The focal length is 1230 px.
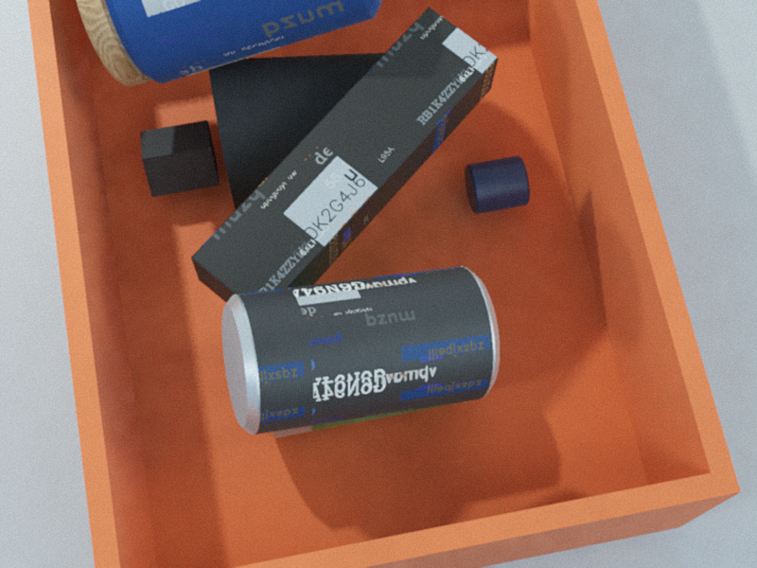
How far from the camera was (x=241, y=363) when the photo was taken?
553mm

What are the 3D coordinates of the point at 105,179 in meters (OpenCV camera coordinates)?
(-0.167, -0.064, 0.750)

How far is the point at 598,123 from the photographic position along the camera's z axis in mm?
659

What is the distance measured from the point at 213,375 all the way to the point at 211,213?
0.332 feet

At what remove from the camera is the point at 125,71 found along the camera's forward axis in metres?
0.652

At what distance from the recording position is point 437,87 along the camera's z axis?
0.646 metres

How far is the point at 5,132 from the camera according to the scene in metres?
0.763

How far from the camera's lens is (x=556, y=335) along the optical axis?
720 millimetres

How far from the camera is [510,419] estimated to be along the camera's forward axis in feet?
2.308

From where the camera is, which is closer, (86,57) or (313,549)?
(313,549)

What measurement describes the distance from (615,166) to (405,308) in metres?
0.152

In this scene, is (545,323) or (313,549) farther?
(545,323)

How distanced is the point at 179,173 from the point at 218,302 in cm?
7.9

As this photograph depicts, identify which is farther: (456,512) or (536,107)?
(536,107)

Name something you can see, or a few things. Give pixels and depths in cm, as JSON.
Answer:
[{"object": "box", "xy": [349, 163], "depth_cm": 63.1}, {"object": "can", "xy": [359, 348], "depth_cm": 55.7}]

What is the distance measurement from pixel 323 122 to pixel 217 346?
0.157 metres

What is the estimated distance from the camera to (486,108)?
0.768 m

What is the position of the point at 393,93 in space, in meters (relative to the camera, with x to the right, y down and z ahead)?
(0.008, -0.100, 0.644)
